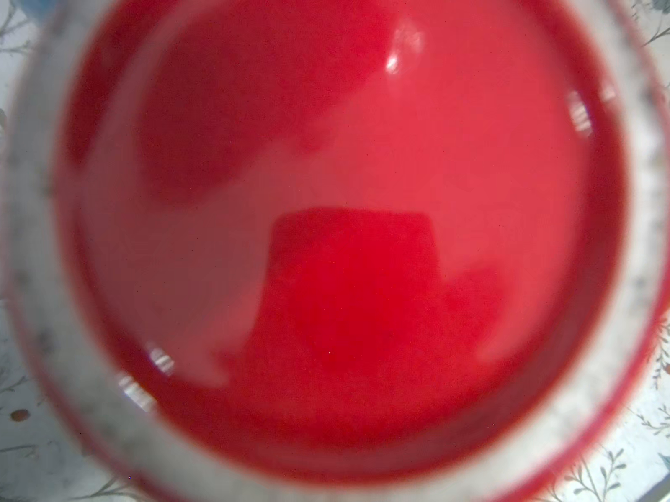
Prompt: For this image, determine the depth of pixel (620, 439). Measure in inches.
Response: 6.6 in

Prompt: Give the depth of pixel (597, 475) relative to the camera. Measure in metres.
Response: 0.165 m

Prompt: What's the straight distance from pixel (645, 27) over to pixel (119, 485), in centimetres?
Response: 41.0 cm

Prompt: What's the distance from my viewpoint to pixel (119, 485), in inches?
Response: 5.8 in

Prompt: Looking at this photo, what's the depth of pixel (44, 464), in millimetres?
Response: 146 mm

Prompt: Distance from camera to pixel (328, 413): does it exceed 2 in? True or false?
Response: True

